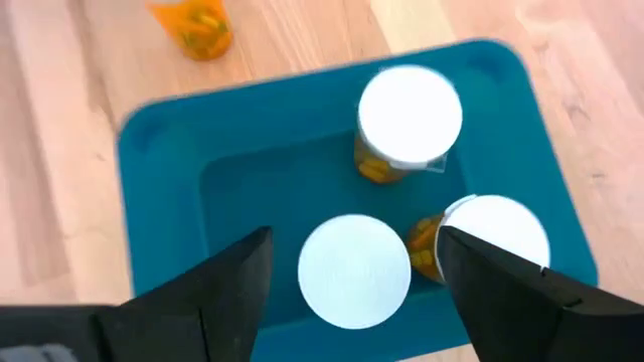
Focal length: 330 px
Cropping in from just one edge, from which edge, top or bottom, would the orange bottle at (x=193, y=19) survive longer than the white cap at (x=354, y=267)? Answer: Bottom
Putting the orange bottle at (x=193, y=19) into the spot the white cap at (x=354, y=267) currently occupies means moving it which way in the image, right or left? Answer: Right
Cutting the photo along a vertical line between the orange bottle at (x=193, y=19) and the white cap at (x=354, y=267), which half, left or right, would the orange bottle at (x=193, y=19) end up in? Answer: Left
